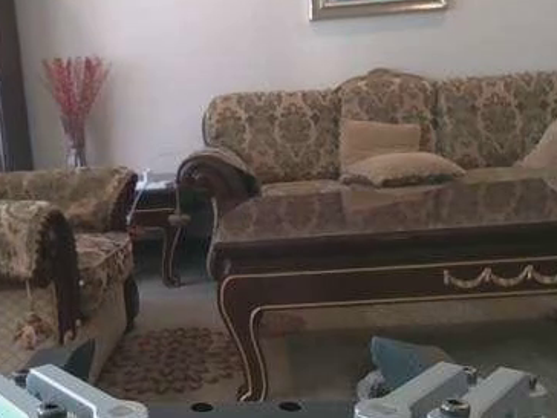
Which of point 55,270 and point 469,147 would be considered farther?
point 469,147

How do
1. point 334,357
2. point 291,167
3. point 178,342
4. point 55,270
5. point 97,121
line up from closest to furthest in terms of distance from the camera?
point 55,270
point 334,357
point 178,342
point 291,167
point 97,121

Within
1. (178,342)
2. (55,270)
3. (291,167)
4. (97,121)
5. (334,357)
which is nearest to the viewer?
(55,270)

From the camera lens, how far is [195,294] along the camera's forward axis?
2.893m

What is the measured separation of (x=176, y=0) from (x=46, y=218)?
8.461ft

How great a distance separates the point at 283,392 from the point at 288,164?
1.773m

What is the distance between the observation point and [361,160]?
3.336 metres

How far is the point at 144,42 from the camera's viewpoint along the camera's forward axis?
3652mm

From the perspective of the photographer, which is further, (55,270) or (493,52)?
(493,52)

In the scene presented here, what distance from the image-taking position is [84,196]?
2255 mm

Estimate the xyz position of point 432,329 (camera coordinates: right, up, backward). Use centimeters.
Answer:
(56.7, -45.3, -233.8)

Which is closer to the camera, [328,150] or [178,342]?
[178,342]

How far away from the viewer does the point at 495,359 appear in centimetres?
206.8

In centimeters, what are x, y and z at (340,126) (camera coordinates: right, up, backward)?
(33.9, 46.3, -346.6)

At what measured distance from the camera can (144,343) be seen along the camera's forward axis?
230.0 centimetres

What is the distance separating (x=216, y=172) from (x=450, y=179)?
1092 mm

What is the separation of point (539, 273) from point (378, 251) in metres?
0.439

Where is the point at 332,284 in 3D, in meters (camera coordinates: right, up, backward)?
(0.146, -0.208, -1.699)

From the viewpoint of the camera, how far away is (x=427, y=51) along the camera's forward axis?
3757 millimetres

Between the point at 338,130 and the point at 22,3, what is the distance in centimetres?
209.2

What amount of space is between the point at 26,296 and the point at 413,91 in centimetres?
263.6

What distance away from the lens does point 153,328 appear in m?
2.452

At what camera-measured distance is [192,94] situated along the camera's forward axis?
371.8cm
